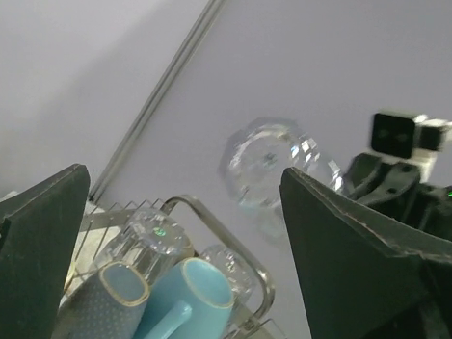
Of the two ends of the x-interval covering the light blue cup at (188, 311) and the mug at (97, 320), which, left or right, is set by the light blue cup at (188, 311)?
A: right
B: left
A

Suppose the picture is rotated 180 degrees. Which side of the gripper would the mug at (97, 320) then be on, left or right?
A: right
B: left
A

